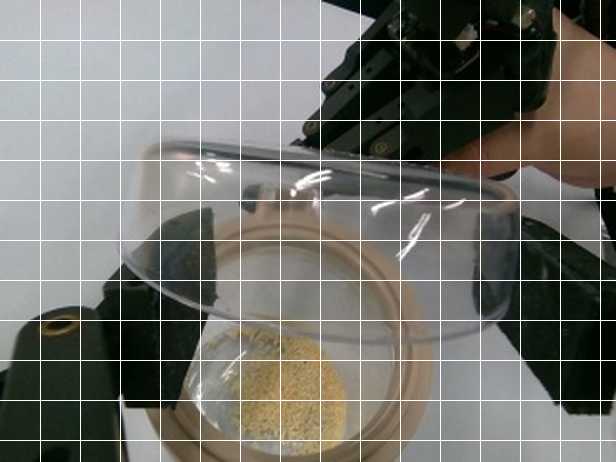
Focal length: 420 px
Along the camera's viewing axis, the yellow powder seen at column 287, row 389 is 190 millimetres out.
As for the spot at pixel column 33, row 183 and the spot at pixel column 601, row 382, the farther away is the spot at pixel column 33, row 183.
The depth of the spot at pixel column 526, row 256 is 89 millimetres.
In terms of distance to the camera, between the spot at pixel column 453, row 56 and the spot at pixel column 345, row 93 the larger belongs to the spot at pixel column 345, row 93.
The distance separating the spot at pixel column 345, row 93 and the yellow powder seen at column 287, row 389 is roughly 134 millimetres.
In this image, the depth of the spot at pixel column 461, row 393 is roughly 207 millimetres.
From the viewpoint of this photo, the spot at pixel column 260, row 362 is 195 millimetres away.
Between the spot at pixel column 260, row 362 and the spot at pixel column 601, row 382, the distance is 146 millimetres.
